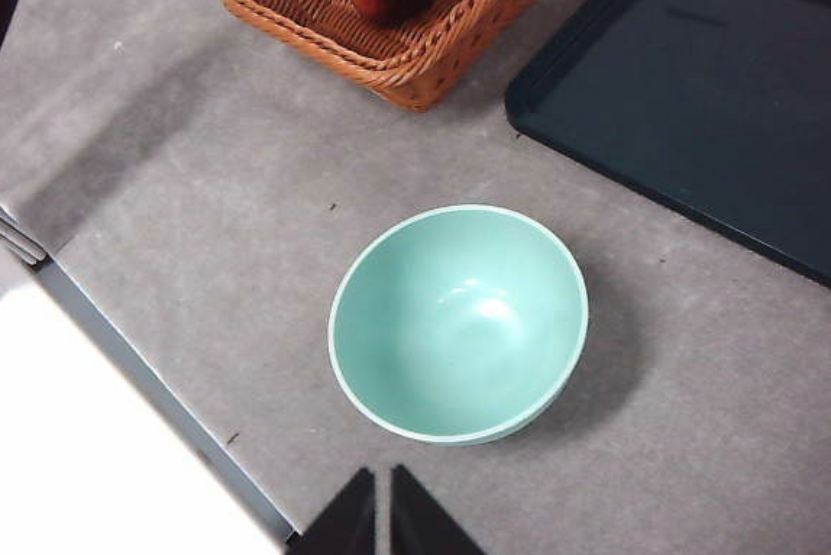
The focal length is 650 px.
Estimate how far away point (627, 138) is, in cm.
36.7
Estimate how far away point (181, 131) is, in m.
0.492
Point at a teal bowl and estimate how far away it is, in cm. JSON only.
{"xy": [458, 320], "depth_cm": 35.0}
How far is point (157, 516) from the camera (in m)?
0.365
